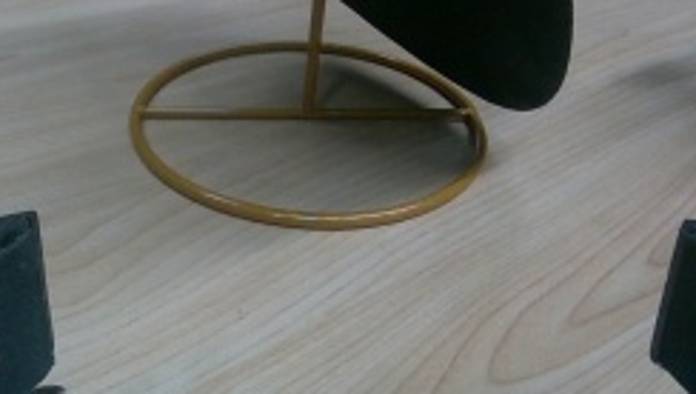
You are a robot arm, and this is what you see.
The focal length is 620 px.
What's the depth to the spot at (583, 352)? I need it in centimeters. approximately 19.1 centimeters
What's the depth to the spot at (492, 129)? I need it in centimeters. approximately 29.8 centimeters
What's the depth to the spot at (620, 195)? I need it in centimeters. approximately 26.4 centimeters
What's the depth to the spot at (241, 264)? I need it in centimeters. approximately 20.5 centimeters
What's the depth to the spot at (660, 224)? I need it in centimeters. approximately 25.1 centimeters
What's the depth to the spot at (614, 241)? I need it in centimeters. approximately 23.8 centimeters
